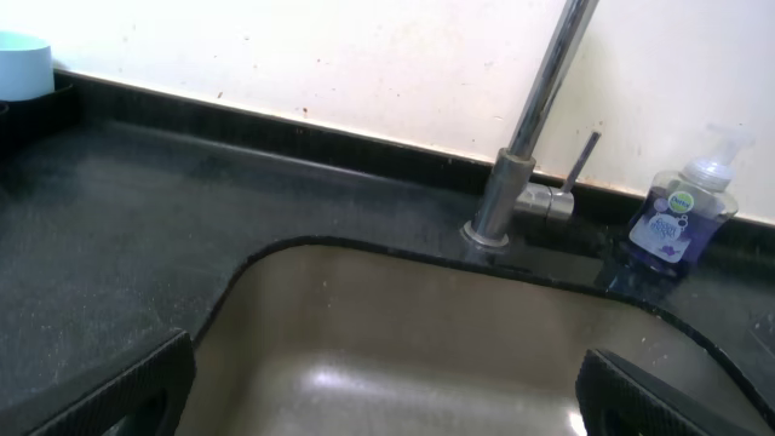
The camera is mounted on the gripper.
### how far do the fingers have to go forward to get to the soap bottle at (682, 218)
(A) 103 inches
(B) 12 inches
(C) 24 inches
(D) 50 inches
(B)

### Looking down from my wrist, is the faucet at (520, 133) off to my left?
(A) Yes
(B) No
(B)

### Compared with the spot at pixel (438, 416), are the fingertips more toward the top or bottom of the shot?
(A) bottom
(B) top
(B)

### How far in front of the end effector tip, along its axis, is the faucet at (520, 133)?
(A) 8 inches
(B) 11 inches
(B)

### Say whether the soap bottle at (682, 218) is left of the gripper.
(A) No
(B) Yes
(A)

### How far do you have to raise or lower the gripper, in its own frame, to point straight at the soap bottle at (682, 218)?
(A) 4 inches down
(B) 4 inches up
(A)

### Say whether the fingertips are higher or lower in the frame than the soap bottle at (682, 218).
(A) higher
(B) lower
(B)

